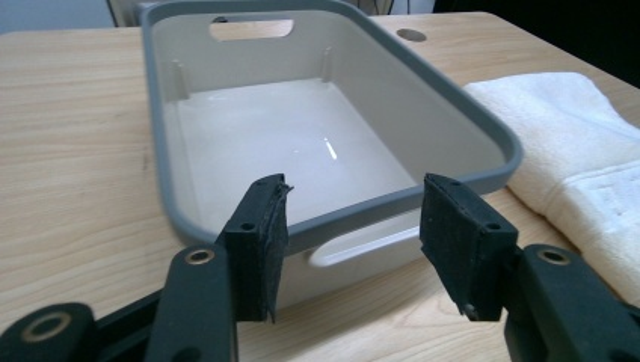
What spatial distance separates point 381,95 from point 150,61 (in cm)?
19.0

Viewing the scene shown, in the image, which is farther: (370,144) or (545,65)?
(545,65)

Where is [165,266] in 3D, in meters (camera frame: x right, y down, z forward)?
(-0.098, 0.054, 0.207)

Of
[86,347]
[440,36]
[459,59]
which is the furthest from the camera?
[440,36]

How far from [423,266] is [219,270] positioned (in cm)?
18.9

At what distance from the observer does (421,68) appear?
251 millimetres

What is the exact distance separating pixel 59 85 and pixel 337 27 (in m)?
0.291

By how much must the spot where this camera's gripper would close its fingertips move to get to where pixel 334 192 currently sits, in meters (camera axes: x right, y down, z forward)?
(0.002, 0.001, 0.151)

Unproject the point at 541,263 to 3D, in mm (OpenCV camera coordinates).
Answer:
(42, 16, 62)

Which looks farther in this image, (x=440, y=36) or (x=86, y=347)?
(x=440, y=36)

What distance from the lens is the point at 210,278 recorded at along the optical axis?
6.1 centimetres

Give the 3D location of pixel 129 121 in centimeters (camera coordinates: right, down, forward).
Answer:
(-17.8, -5.6, 30.3)

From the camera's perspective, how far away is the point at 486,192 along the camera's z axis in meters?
0.174

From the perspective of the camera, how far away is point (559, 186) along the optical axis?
0.783 ft

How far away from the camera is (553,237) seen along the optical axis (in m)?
0.255

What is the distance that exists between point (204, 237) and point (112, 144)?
0.221 m

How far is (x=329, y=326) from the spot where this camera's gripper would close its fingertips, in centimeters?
11.0

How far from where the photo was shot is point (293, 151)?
29.4 cm

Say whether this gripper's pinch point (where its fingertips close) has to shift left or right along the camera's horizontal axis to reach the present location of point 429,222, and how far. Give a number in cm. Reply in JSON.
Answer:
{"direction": "right", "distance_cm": 2.2}

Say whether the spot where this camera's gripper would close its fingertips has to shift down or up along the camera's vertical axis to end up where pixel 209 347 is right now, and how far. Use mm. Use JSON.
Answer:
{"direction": "down", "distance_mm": 17}

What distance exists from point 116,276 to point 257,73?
24.1 cm

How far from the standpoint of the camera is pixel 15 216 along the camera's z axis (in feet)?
0.728

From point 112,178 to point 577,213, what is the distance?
1.129ft

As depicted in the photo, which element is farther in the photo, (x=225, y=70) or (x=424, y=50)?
(x=424, y=50)

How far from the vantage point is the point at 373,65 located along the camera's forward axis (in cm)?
30.4

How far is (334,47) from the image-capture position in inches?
13.92

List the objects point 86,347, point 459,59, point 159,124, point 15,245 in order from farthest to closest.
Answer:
point 459,59 > point 15,245 > point 159,124 > point 86,347
